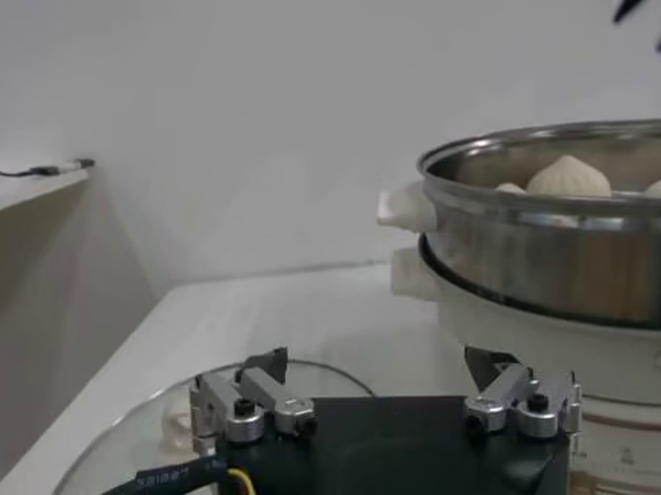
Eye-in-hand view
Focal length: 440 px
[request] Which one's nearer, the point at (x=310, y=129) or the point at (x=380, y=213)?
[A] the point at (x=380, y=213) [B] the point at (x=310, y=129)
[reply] [A]
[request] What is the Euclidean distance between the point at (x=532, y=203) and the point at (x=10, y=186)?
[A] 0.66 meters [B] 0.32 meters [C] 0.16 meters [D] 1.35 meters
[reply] [A]
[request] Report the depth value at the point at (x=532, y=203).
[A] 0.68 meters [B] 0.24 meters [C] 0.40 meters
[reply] [B]
